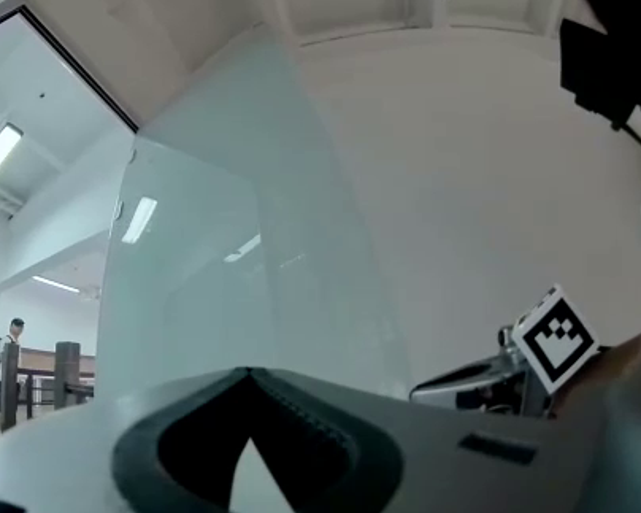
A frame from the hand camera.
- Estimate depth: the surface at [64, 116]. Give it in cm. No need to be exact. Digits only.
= 140
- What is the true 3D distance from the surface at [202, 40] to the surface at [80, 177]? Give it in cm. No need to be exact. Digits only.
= 197
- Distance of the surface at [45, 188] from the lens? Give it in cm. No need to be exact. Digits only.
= 174
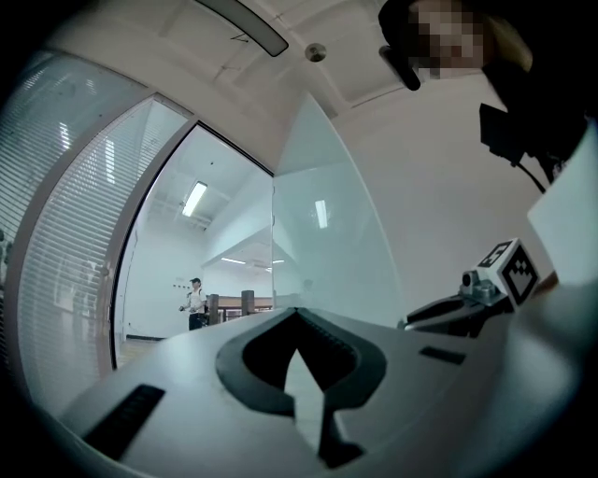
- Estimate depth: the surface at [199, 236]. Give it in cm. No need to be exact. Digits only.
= 370
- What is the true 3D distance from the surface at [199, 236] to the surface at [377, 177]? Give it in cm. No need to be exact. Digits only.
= 451
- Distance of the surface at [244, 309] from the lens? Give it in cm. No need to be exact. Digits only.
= 185
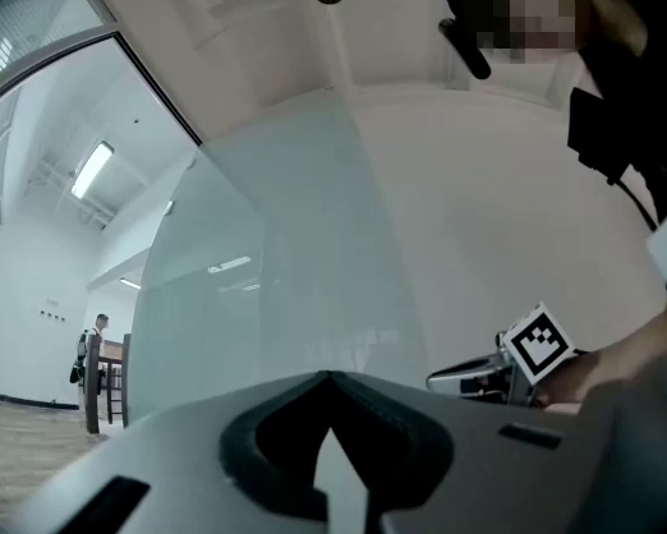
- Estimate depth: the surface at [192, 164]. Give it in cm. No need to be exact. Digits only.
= 90
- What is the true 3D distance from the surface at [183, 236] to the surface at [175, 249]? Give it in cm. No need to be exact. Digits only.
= 6
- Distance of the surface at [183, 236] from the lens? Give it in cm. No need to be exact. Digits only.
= 66
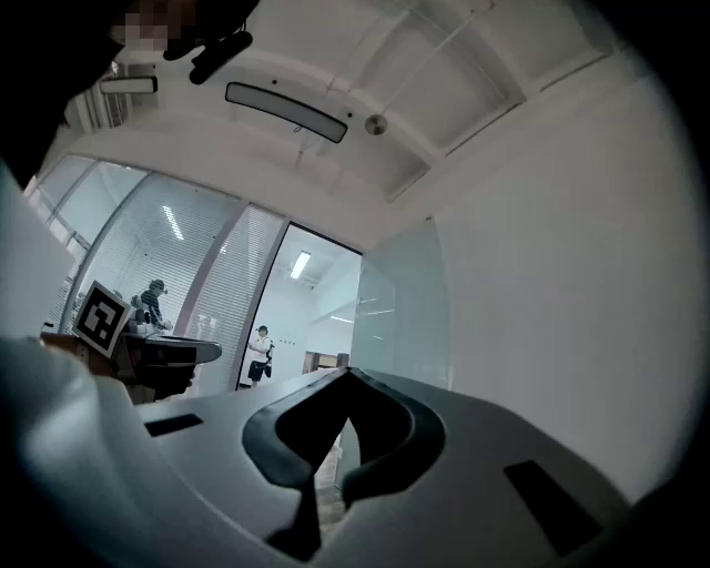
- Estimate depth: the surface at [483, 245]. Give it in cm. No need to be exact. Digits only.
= 90
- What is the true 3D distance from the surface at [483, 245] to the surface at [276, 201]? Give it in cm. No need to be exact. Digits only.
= 183
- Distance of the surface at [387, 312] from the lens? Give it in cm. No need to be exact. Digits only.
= 134
